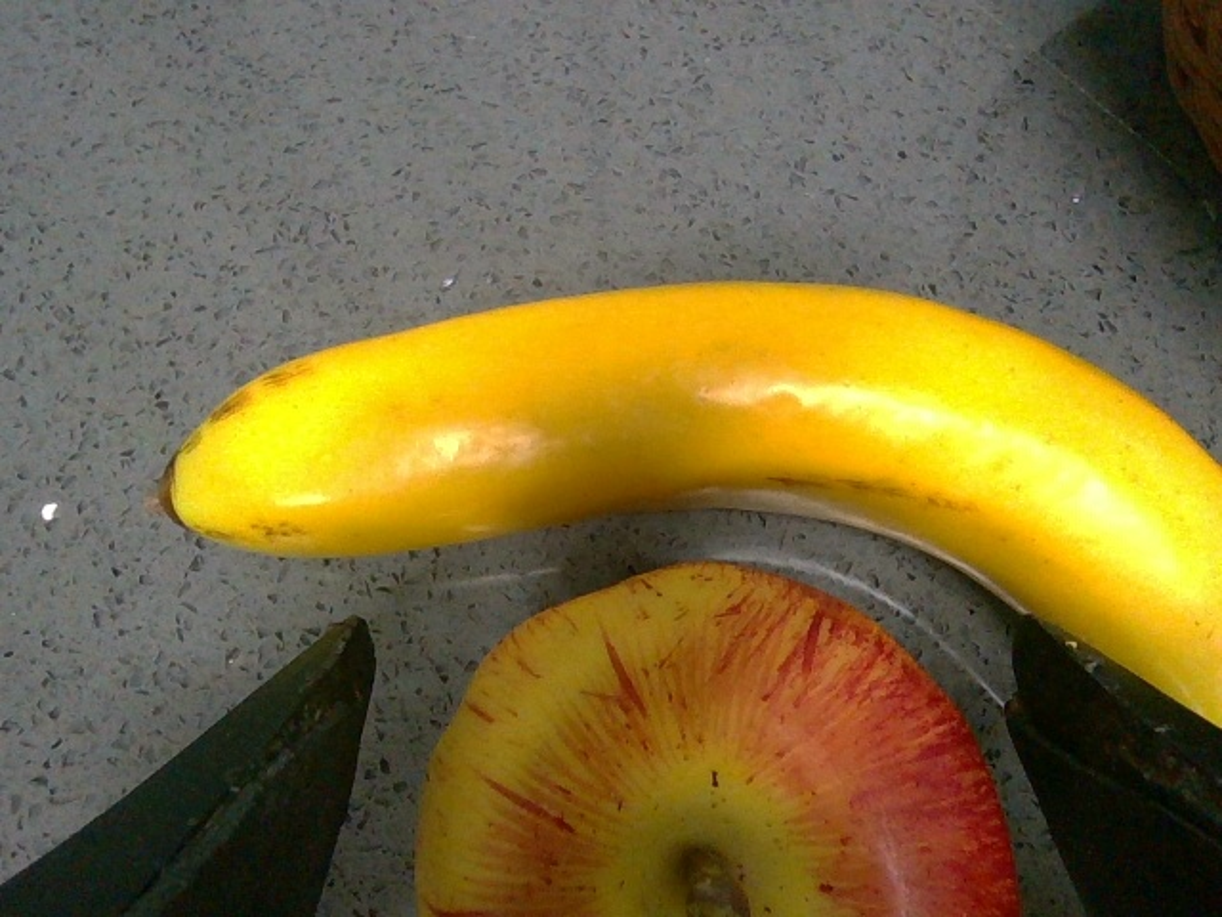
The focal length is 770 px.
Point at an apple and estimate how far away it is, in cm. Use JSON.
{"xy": [716, 767], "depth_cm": 7.4}
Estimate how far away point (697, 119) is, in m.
0.180
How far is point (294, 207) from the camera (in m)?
0.173
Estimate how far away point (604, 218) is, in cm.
17.0
